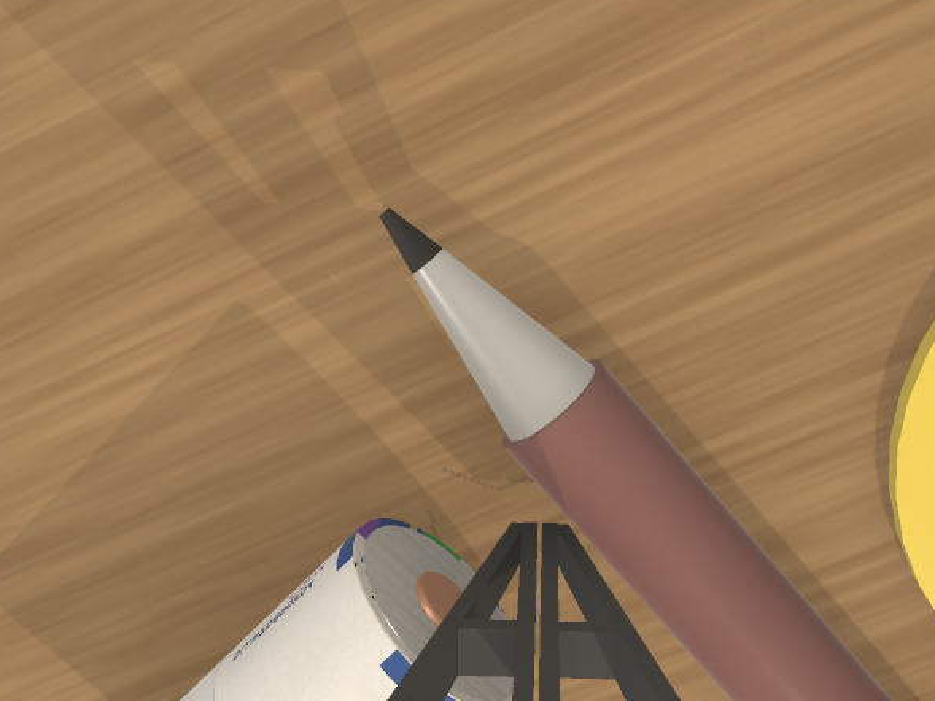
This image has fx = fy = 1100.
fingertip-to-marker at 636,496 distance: 2 centimeters
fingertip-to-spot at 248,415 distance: 5 centimeters
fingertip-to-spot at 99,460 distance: 7 centimeters
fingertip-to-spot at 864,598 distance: 5 centimeters
